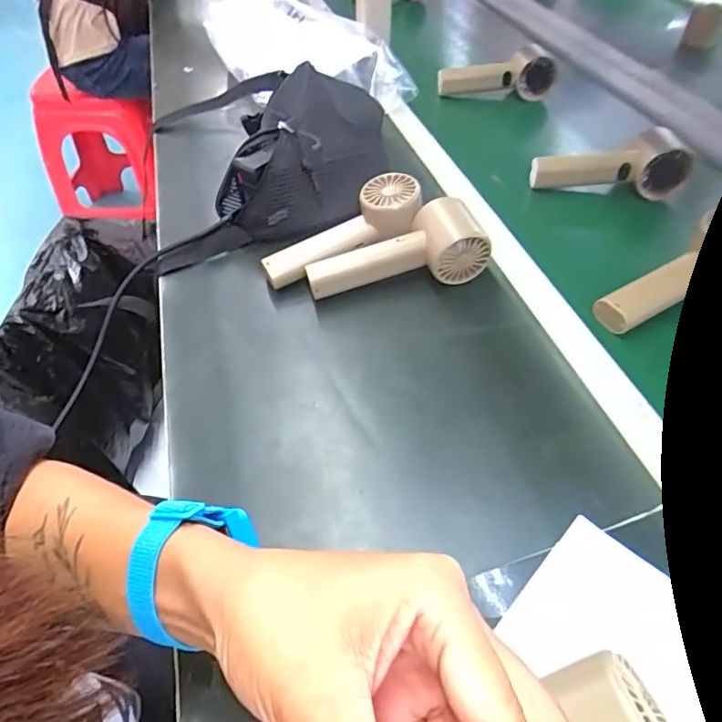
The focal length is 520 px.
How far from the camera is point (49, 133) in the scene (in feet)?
4.785

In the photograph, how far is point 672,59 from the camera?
892mm

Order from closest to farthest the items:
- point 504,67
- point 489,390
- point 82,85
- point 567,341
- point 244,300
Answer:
point 489,390 → point 567,341 → point 244,300 → point 504,67 → point 82,85

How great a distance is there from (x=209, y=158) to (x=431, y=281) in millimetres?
434

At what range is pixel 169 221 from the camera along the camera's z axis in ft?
2.648

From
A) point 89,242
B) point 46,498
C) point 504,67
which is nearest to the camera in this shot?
point 46,498

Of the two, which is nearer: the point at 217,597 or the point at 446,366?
the point at 217,597

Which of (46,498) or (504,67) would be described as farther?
(504,67)

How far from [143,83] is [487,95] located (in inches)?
39.26

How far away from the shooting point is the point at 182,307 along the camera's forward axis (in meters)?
0.475

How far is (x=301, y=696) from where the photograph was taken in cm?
13.9

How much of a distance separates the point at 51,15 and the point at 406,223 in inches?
50.97

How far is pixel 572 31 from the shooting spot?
0.958 metres

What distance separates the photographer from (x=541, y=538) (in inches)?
12.62

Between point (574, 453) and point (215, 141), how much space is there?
0.607 m

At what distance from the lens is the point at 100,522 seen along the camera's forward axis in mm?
248

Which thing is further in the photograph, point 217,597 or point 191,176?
point 191,176

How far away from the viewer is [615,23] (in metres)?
1.207

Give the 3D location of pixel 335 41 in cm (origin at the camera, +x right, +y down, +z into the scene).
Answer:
(-3.6, -45.7, 74.5)

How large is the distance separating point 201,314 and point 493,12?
91.0 cm

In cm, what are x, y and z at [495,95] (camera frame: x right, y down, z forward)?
(19.2, -37.9, 74.3)

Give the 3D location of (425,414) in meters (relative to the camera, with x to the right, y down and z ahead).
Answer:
(0.047, 0.039, 0.382)

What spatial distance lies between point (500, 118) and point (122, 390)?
71.6 cm
